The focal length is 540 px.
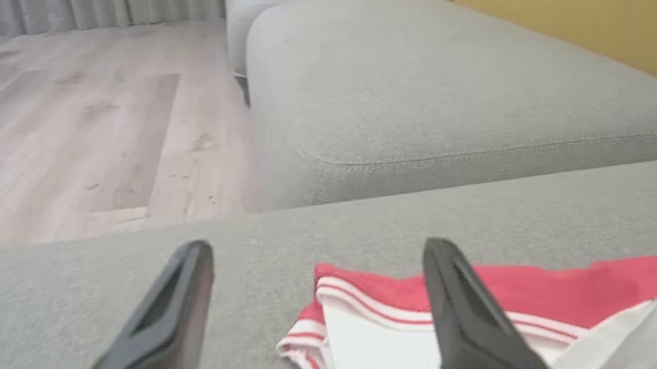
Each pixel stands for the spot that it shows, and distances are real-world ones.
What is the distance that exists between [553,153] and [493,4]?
2.825 feet

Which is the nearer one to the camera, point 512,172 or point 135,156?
point 512,172

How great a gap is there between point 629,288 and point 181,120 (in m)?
1.615

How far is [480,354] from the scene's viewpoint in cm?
7.6

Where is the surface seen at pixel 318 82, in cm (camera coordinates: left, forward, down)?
(1.4, 76.8, -14.3)

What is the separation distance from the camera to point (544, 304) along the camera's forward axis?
0.234 meters

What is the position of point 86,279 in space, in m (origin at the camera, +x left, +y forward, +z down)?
(0.147, 0.323, 0.058)

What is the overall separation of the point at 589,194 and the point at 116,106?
69.57 inches

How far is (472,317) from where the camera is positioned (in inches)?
3.22

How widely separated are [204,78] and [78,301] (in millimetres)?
1944

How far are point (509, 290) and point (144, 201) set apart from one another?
1.105 m

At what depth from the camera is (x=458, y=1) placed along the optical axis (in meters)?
1.544

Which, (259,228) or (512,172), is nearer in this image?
(259,228)

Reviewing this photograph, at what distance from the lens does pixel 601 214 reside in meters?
0.359

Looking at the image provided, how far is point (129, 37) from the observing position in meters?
2.990

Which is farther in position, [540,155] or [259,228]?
[540,155]

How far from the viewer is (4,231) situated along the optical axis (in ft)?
3.703

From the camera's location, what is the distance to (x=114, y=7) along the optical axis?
3318 mm

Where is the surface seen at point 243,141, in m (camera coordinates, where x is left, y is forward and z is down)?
(0.243, 1.541, -0.122)

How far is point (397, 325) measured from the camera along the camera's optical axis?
236mm

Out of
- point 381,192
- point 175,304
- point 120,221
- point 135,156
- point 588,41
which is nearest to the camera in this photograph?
point 175,304

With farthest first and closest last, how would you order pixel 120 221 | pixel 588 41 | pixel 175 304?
pixel 120 221
pixel 588 41
pixel 175 304

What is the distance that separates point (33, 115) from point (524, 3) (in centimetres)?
156.7
